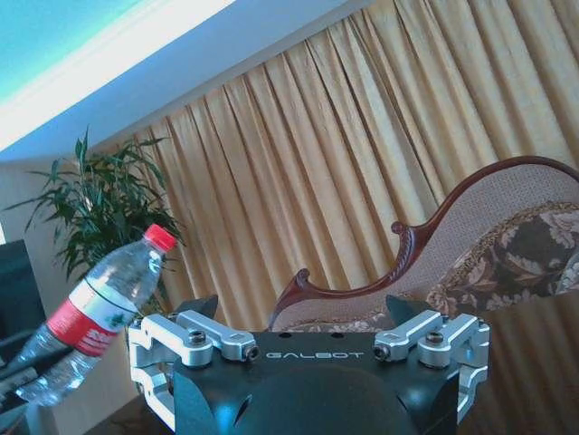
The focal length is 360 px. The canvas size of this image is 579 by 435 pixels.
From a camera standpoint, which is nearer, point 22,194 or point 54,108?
point 54,108

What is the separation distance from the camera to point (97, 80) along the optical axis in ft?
6.649

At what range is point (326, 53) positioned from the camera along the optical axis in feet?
7.742

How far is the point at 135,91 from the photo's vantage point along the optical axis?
221.2 centimetres

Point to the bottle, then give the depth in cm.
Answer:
(91, 314), 35.2 cm

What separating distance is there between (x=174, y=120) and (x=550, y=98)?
2.493 meters

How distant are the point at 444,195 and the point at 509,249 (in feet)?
2.745

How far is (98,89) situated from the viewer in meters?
2.046

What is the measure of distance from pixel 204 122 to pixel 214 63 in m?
0.537

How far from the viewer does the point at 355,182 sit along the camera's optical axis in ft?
7.608

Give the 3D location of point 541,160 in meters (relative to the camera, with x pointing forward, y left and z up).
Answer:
(1.540, -1.122, 0.257)

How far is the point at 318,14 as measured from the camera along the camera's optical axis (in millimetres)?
2116

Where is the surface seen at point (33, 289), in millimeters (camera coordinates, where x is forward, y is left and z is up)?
(2140, 1536, -428)

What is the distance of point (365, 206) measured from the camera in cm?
230.2

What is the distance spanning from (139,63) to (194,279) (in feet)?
5.054

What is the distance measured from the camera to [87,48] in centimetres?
199.4

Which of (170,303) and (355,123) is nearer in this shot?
(355,123)

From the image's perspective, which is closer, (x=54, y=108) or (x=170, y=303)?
(x=54, y=108)
